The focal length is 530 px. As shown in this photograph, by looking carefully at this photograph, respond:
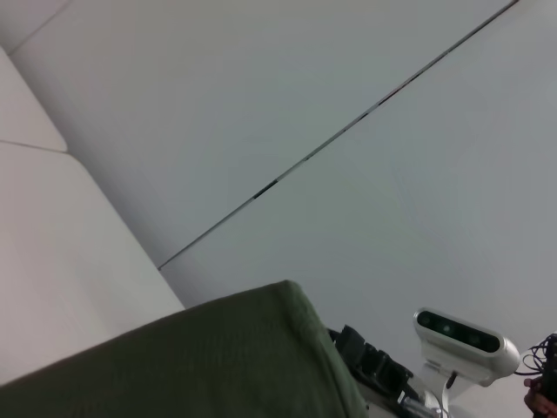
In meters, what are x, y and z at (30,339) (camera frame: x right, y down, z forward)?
(-0.194, 0.101, 0.427)

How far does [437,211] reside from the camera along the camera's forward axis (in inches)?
28.99

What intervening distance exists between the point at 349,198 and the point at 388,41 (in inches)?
8.72

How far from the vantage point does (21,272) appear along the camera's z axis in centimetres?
47.4

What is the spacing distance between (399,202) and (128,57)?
1.452 ft

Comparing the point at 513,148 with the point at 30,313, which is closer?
the point at 30,313

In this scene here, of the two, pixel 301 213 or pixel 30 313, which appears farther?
pixel 301 213

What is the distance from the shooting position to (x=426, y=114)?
0.733 metres

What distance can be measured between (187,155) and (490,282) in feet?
1.514

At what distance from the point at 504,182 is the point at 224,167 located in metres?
0.388

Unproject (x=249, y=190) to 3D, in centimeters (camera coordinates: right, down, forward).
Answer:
(-3.4, -3.2, 76.6)

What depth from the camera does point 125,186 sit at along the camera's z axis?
2.580 ft

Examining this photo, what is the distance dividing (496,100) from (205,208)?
429mm

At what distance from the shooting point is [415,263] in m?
0.743

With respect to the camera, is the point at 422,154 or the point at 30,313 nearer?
the point at 30,313

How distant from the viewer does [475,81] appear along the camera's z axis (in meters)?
0.724

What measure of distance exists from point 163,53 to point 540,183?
55.5 cm

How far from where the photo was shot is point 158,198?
0.782 meters

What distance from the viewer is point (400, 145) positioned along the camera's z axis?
73.8 cm

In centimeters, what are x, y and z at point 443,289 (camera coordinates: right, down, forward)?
(23.7, 10.7, 74.1)

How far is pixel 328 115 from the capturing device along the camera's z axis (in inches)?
29.43
